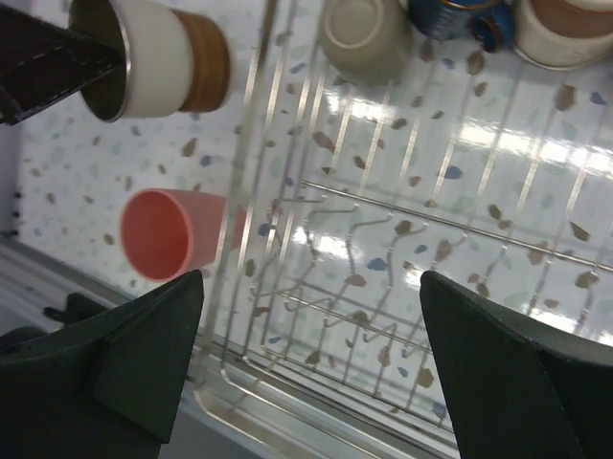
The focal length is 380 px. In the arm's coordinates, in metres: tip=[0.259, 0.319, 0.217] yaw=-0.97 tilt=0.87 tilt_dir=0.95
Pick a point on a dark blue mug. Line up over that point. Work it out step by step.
Dark blue mug: at (442, 19)
Spot straight below the gripper: (399, 239)
Offset right in the image ≈ 0.039 m
Offset up in the image ≈ 0.152 m
Image right, in the arm's axes = (cos(yaw), sin(yaw)) = (cos(-0.97), sin(-0.97)) = (0.565, -0.825)
Image up, in the arm's axes = (-sin(yaw), cos(yaw)) = (0.825, 0.565)
Move = offset right × image right + offset up × image up = 0.039 × (0.565, -0.825) + 0.152 × (0.825, 0.565) = (0.147, 0.054) m
Goal = tip + move = (0.259, 0.319) + (0.147, 0.054) = (0.406, 0.373) m
Distance to move = √(0.147² + 0.054²) = 0.157 m
Lined up to begin with (within 0.02 m)? 0.157 ≥ 0.02, so no
